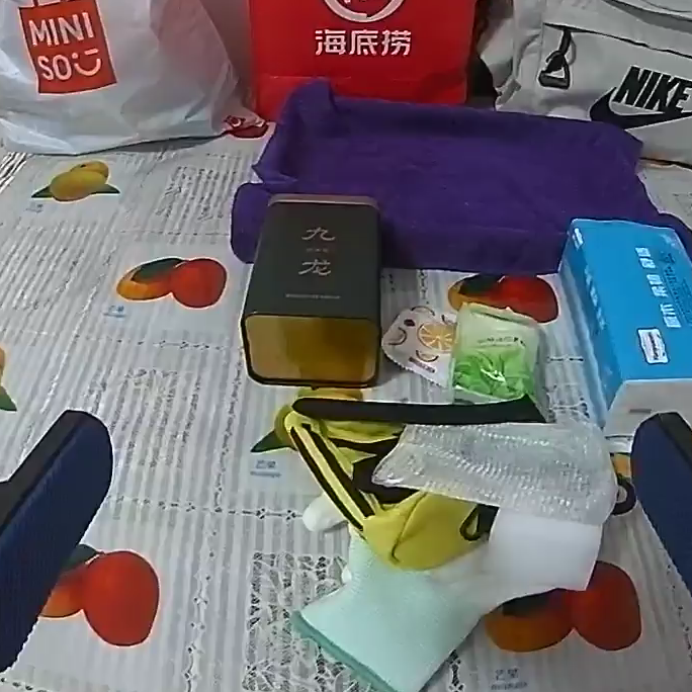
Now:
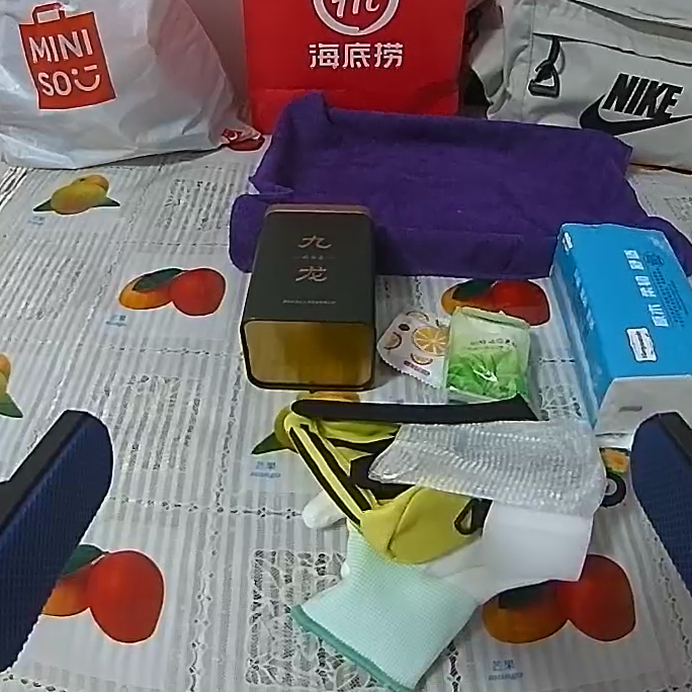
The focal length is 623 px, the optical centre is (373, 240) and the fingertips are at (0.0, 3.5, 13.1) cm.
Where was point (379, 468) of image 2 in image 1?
[383, 472]
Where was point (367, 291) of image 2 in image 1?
[372, 286]
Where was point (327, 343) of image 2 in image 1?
[330, 339]
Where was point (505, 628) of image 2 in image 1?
[509, 636]
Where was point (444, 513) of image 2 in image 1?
[449, 519]
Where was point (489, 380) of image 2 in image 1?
[496, 380]
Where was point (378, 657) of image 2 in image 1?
[379, 665]
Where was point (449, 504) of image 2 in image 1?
[455, 510]
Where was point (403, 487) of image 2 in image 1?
[407, 492]
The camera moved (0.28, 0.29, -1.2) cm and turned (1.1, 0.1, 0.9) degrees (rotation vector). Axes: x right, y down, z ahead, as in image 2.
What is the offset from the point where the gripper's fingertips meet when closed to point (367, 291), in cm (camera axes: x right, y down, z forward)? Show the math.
Same point in image 1: (372, 286)
Lens distortion: small
Without the rotation = (372, 286) rotated by (-1.1, -0.1, -0.9) degrees = (372, 298)
Shift in y = 298 − 291 = 7 px, too small to triangulate
Depth by eye ≈ 37.9 cm
Right of the camera = (x − centre x) × depth ÷ focal length = (367 − 373) × 37.9 ÷ 623 = -0.4 cm
Down from the camera = (y − centre y) × depth ÷ focal length = (291 − 240) × 37.9 ÷ 623 = 3.1 cm
From the fingertips = (right, down, depth) − fingertips = (-0.4, 3.1, 37.9) − (0.0, 3.5, 13.1) = (-0.4, -0.4, 24.8) cm
Between the fingers? no
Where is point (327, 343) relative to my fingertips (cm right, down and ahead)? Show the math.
Same point in image 1: (330, 339)
Lens distortion: small
Without the rotation = (330, 339) rotated by (-1.1, -0.1, -0.9) degrees = (330, 352)
Shift in y = 352 − 343 = 9 px, too small to triangulate
Depth by eye ≈ 36.7 cm
Right of the camera ≈ -2.8 cm
Down from the camera ≈ 6.2 cm
From the fingertips = (right, down, depth) − fingertips = (-2.8, 6.2, 36.7) − (0.0, 3.5, 13.1) = (-2.8, 2.7, 23.6) cm
Between the fingers? no
